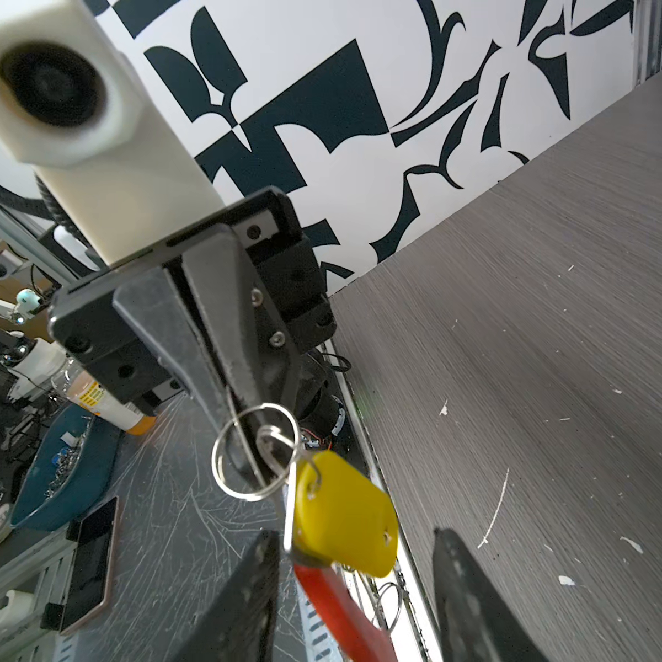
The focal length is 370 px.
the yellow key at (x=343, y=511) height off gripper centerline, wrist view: 0.8 cm up.
